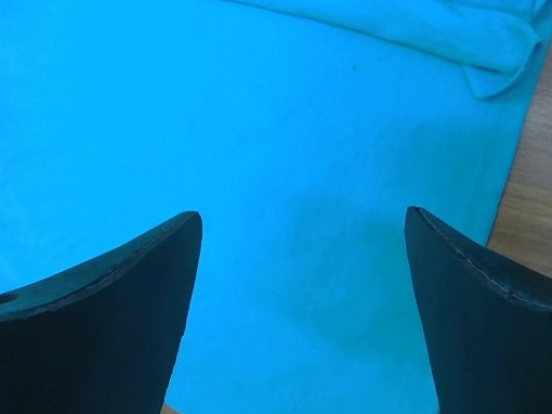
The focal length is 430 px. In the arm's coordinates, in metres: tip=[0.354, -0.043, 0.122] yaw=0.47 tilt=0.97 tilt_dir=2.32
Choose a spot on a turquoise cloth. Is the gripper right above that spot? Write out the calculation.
Turquoise cloth: at (297, 74)
Spot straight below the gripper: (374, 205)
Gap right in the image: about -0.043 m
Gap up in the image: about 0.077 m
Image right, in the arm's axes = (cos(yaw), sin(yaw)) = (cos(0.47), sin(0.47)) = (0.892, 0.453)
Image up, in the arm's axes = (-sin(yaw), cos(yaw)) = (-0.453, 0.892)
Move = gap right * image right + gap up * image up = -0.043 * (0.892, 0.453) + 0.077 * (-0.453, 0.892) = (-0.073, 0.049) m
Goal = tip + move = (0.354, -0.043) + (-0.073, 0.049) = (0.281, 0.006) m
Distance to move = sqrt((-0.073)^2 + 0.049^2) = 0.088 m
Lined up (within 0.02 m)? 0.088 >= 0.02, so no
